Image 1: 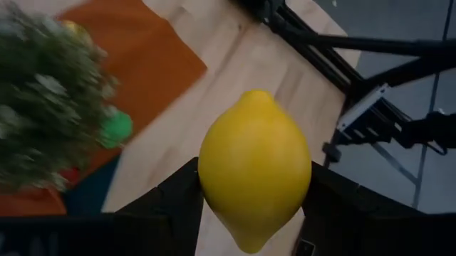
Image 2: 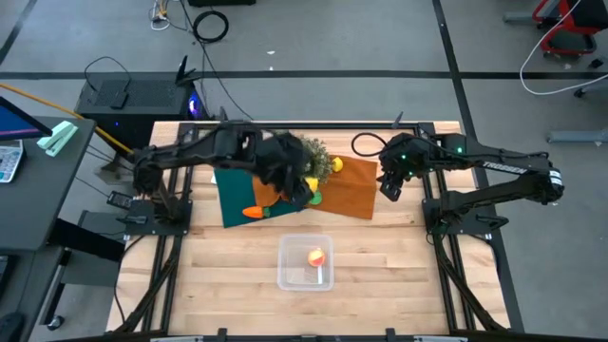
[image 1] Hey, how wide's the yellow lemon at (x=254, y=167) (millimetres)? 45 mm
